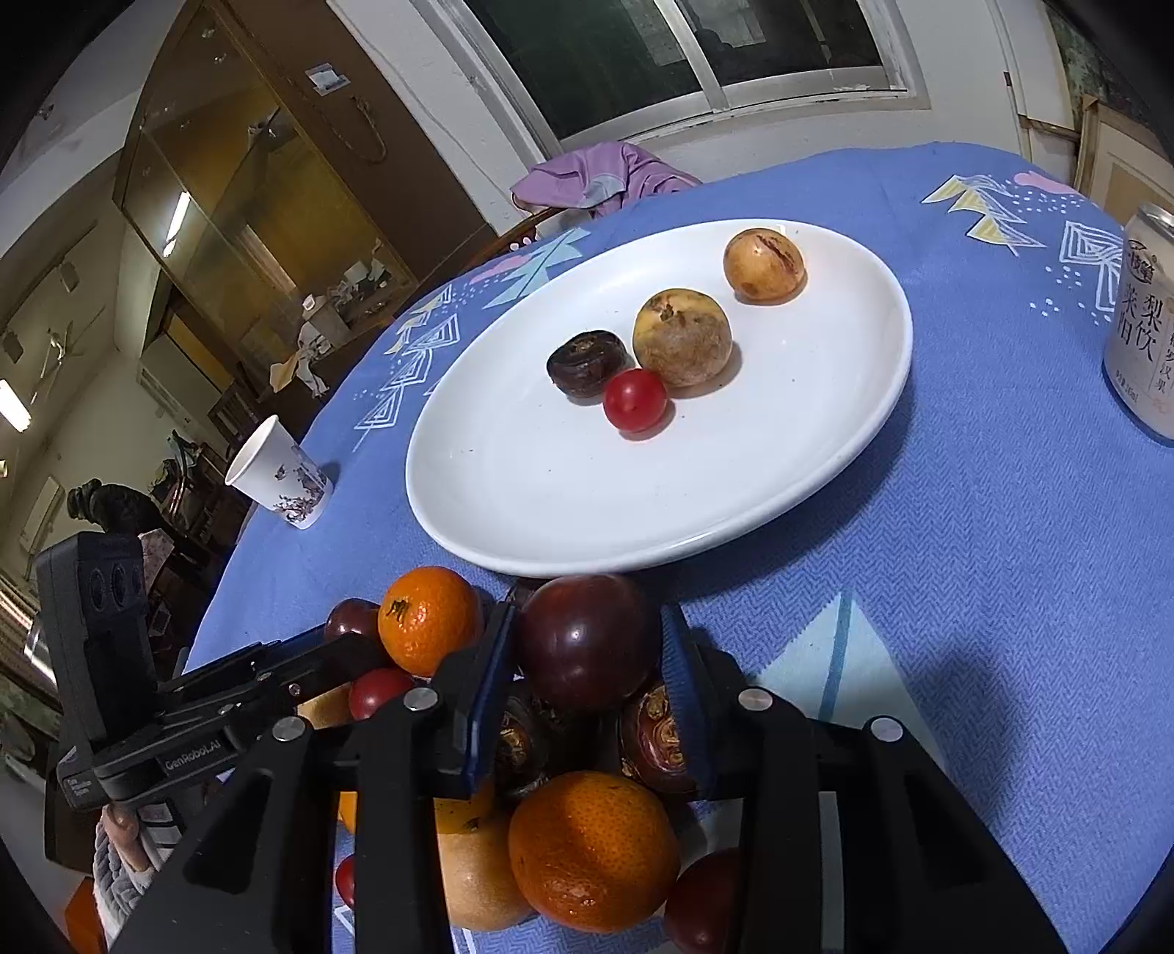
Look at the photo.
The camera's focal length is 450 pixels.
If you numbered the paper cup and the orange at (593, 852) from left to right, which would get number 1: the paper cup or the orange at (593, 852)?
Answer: The paper cup.
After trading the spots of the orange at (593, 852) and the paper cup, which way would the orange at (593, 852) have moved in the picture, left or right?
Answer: Left.
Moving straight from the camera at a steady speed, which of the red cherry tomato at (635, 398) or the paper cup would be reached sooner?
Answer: The red cherry tomato.
